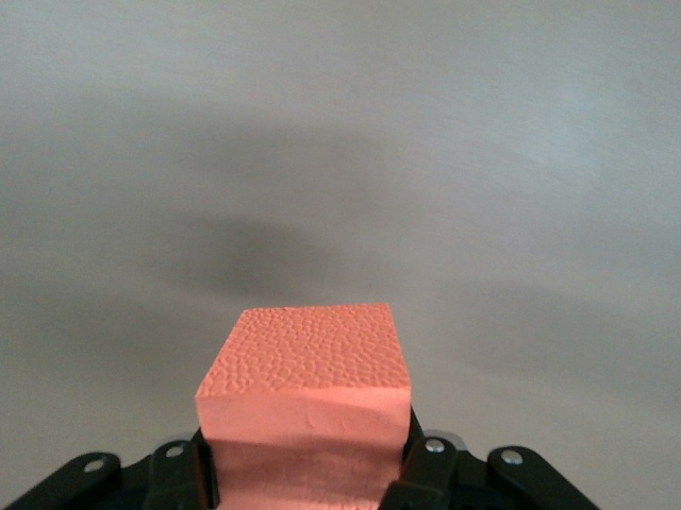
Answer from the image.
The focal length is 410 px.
What's the camera depth reading for the spot at (53, 148)?
33.3 cm
Tell me the distance from the viewpoint to the spot at (402, 94).
29.5 cm
Distance of the spot at (414, 318) from the lens?
34.4 cm
distance camera the spot at (620, 234)
30.6 cm
How distant is the spot at (381, 190) from the spot at (414, 318)?
11.0 cm
